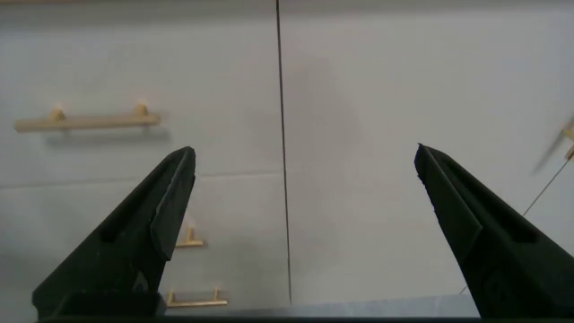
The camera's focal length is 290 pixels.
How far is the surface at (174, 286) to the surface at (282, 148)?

roughly 40.0 cm

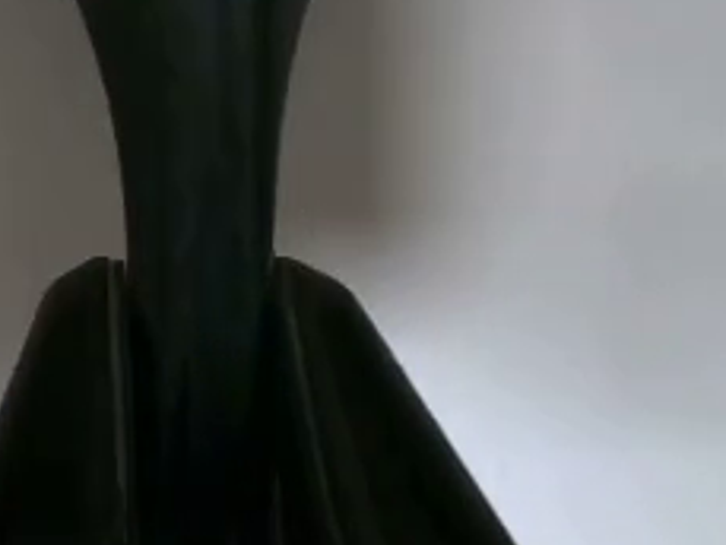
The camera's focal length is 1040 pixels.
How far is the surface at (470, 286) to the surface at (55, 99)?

roughly 7.6 cm

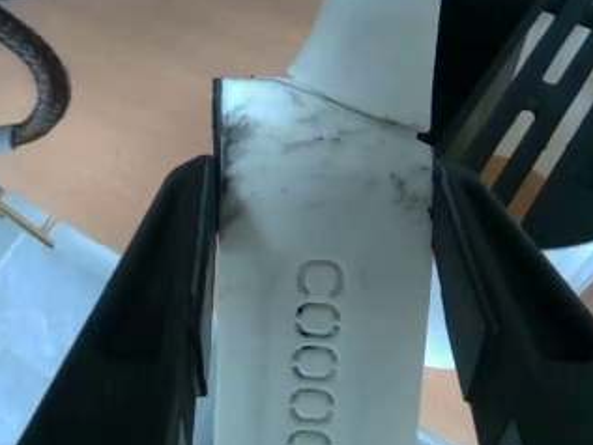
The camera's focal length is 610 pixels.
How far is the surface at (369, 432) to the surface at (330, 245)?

roughly 4.5 cm

